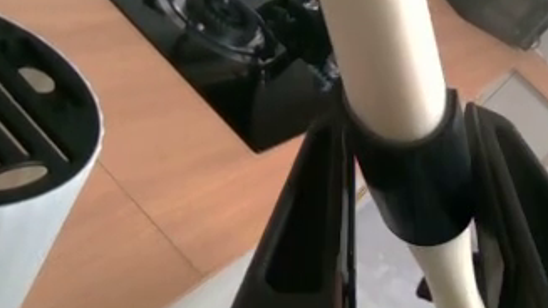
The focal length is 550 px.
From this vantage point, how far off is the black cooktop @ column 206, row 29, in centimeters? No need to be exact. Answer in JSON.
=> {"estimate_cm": 82}
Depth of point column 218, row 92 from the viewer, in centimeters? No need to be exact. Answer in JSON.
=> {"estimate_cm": 73}
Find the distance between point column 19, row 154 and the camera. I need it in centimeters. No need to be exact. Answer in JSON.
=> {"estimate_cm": 25}
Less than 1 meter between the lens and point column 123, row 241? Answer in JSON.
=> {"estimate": true}
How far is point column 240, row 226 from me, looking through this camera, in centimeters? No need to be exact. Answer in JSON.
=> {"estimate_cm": 59}
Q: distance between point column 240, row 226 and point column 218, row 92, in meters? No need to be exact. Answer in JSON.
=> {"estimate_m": 0.21}
